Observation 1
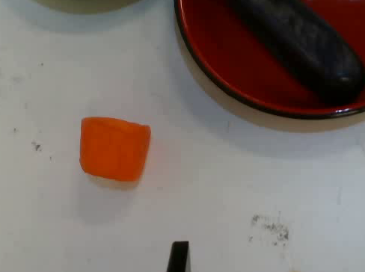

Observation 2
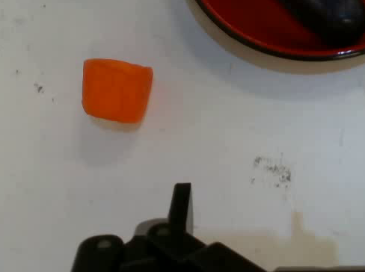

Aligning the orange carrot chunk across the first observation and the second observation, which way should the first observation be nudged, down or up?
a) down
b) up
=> b) up
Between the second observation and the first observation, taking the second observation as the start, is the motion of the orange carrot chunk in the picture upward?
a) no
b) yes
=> a) no
